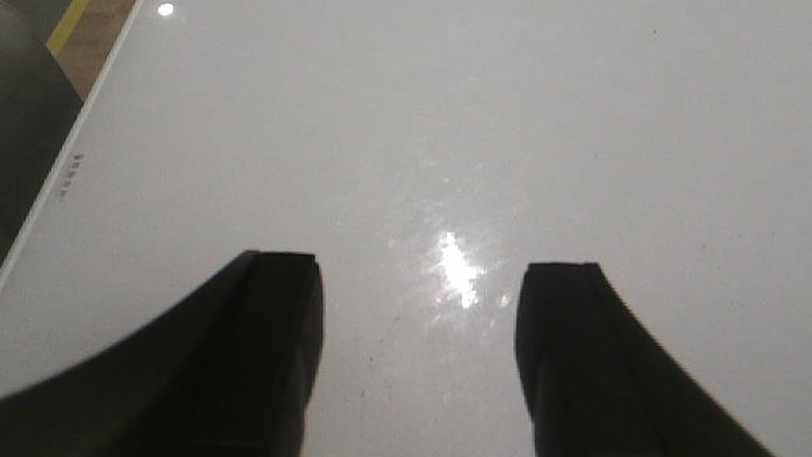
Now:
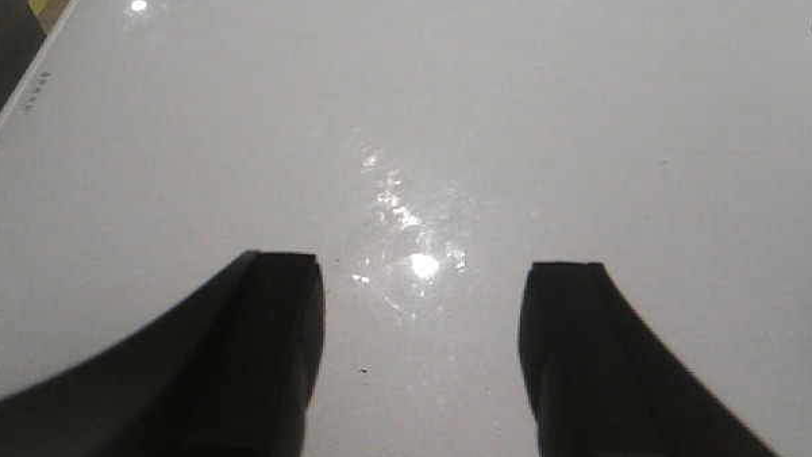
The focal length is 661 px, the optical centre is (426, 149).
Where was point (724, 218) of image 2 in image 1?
[768, 309]
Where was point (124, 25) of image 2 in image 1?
[153, 101]
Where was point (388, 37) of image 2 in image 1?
[415, 107]
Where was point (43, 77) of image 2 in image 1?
[77, 162]
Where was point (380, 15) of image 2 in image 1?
[406, 83]
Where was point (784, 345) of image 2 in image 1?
out of view
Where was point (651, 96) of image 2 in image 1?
[688, 169]
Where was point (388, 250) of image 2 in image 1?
[422, 350]
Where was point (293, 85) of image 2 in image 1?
[322, 165]
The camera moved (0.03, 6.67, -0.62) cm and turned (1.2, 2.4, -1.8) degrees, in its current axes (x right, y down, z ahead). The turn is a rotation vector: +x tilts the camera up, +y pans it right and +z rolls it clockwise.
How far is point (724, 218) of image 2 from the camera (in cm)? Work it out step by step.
Same point in image 1: (768, 309)
Lens distortion: small
Corrected for the turn = (768, 309) rotated by (-1.2, -2.4, 1.8) degrees = (730, 330)
Parallax in y = 330 - 218 = 112 px
Pixels from centre = 330 - 149 = 181 px
Depth = (focal length · move down - pixels from centre · move ahead) / parallax = (661 · 6.67 - 181 · (-0.62)) / 112 = (4408.87 - (-112.22)) / 112 = 4521.09 / 112 = 40.4 cm
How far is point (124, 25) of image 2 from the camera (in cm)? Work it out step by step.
Same point in image 1: (153, 101)
Lens distortion: small
Corrected for the turn = (153, 101) rotated by (-1.2, -2.4, 1.8) degrees = (122, 105)
Parallax in y = 105 - 25 = 80 px
Pixels from centre = 105 - 149 = -44 px
Depth = (focal length · move down - pixels from centre · move ahead) / parallax = (661 · 6.67 - (-44) · (-0.62)) / 80 = (4408.87 - 27.28) / 80 = 4381.59 / 80 = 54.8 cm
